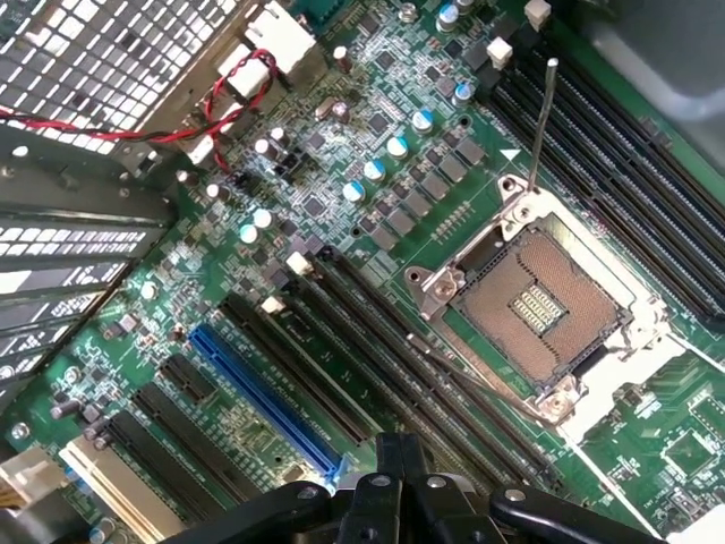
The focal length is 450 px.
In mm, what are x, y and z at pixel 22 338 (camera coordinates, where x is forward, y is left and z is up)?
(184, 142, -26)

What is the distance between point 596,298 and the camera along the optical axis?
0.626 feet

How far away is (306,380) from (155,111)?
0.408 feet

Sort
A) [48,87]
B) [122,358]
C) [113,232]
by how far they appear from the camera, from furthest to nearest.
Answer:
[122,358] > [113,232] > [48,87]

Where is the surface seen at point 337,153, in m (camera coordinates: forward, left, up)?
(0.198, 0.011, 0.055)

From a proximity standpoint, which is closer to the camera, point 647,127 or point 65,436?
point 647,127

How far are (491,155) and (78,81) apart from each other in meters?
0.153

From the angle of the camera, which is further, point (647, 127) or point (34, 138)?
point (647, 127)

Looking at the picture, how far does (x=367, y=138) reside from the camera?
19.6cm

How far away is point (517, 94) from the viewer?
184mm

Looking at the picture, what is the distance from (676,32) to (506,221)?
86 mm

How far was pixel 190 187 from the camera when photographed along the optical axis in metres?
0.205

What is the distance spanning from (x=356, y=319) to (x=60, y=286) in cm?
12.0

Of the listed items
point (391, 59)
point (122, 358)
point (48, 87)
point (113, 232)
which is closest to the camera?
point (48, 87)

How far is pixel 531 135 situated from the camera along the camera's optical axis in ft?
0.605

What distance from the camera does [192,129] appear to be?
0.187 metres

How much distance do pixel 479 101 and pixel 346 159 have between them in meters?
0.062

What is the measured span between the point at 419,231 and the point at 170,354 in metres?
0.131

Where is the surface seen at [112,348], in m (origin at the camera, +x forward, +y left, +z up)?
(0.215, 0.121, -0.035)

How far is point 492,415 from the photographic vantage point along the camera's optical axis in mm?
195

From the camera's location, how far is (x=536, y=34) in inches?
6.67

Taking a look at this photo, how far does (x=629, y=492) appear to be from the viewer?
0.646ft

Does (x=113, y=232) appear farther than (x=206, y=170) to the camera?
No
